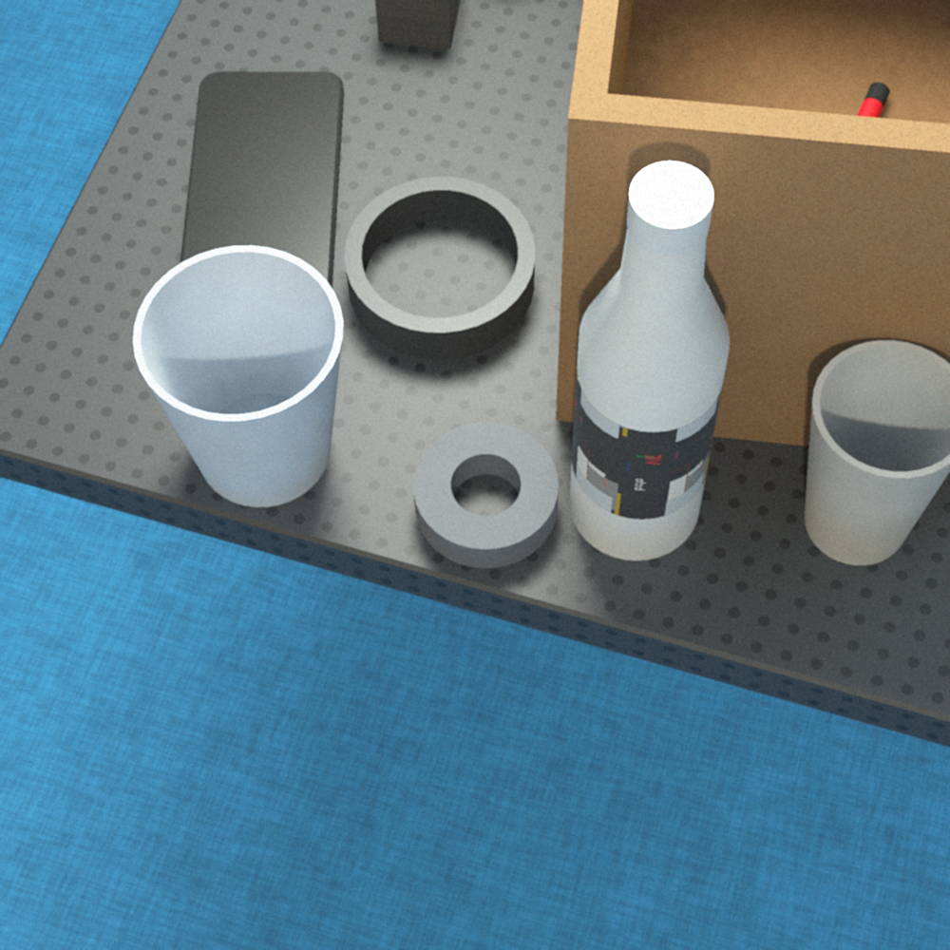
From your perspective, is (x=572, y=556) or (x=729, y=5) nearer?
(x=572, y=556)

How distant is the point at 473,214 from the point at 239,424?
216 mm

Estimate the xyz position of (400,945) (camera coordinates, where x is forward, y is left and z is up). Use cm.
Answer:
(160.6, 6.2, -39.4)

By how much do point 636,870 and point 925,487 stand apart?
0.904 m

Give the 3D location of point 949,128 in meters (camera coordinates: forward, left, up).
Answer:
(0.712, -0.176, 0.128)

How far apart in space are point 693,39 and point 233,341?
0.315m

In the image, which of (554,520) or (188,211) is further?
(188,211)

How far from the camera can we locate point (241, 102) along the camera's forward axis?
3.269 feet

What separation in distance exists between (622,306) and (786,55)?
0.340 metres

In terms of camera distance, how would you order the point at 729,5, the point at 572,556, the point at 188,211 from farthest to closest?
the point at 729,5 > the point at 188,211 > the point at 572,556

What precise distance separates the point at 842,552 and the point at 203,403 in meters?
0.301

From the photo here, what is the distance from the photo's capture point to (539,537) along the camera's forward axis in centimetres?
86.7

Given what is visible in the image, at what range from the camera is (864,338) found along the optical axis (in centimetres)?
81.8

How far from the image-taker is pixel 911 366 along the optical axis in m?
0.816

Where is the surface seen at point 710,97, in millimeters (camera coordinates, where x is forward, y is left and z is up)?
(1000, -122, 197)

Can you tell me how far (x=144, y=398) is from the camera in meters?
0.919

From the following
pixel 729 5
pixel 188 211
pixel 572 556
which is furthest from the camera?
pixel 729 5

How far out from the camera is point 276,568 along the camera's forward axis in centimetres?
178.0

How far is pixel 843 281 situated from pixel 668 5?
30.5cm

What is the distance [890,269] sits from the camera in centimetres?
77.3

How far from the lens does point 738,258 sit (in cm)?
78.0

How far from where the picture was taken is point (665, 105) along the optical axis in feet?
2.360

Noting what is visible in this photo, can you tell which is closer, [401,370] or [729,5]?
[401,370]
